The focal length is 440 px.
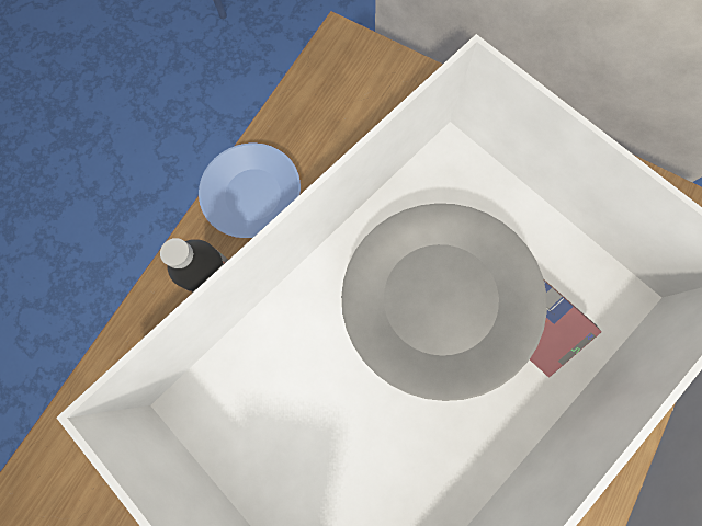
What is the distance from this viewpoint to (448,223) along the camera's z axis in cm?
56.5

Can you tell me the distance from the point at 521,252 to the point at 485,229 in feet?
0.170

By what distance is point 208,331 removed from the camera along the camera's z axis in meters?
0.544

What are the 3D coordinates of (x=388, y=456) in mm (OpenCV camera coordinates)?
(49, 245, 558)

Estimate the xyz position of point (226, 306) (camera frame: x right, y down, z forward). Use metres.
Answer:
(-0.147, 0.051, 0.526)

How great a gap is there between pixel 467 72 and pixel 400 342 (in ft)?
1.152

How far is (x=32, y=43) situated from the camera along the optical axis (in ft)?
5.535

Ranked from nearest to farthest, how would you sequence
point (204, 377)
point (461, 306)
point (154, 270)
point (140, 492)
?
1. point (140, 492)
2. point (461, 306)
3. point (204, 377)
4. point (154, 270)

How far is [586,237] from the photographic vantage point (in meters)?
0.619

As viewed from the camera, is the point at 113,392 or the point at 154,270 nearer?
the point at 113,392

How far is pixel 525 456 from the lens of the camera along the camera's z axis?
55.2 centimetres

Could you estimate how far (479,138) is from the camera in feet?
2.114

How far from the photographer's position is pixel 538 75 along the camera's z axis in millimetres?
844

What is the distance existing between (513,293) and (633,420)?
0.175m

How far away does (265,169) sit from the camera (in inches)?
25.93

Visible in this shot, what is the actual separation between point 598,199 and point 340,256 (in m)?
0.340
